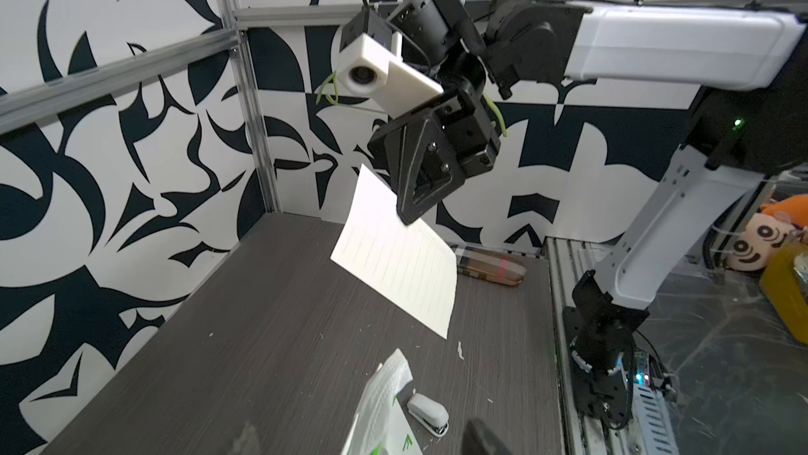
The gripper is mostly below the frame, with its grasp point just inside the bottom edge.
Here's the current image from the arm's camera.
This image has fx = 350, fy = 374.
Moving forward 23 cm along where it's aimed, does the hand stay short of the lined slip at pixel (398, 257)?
No
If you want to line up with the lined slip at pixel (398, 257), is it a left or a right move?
Going by the photo, right.
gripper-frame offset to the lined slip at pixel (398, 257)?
Go 3.4 cm right, 4.2 cm down and 16.8 cm forward.
